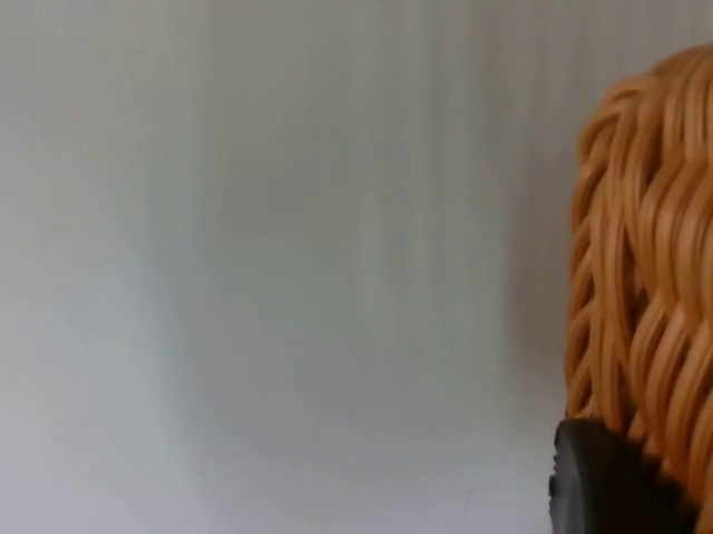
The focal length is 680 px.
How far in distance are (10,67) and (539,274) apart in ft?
0.507

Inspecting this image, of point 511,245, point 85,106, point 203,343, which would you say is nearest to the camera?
point 85,106

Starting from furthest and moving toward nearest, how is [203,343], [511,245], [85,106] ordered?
[511,245], [203,343], [85,106]

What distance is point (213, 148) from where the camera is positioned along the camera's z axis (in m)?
0.165

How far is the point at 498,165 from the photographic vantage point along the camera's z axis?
0.198 m

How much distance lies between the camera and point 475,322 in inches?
8.36

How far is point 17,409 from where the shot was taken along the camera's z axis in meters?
0.166

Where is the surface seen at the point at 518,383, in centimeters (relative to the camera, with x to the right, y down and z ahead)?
(5.2, 3.5, 22.8)

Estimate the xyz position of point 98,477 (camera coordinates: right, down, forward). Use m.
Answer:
(-0.068, 0.052, 0.179)

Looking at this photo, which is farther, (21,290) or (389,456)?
(389,456)

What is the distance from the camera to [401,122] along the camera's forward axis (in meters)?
0.182

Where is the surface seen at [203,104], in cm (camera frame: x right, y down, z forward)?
(-3.7, -4.1, 16.1)

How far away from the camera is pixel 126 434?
0.586 feet

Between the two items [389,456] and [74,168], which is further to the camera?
[389,456]

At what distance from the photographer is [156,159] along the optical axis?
0.528 ft

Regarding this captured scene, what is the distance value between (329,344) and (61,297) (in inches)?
2.79

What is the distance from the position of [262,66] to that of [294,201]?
0.034 m

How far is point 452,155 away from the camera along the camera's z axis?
19.1 cm

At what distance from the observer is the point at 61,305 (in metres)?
0.162

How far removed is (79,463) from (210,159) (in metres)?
0.085

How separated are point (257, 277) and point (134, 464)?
59 millimetres

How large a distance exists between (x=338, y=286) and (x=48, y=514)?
0.095m
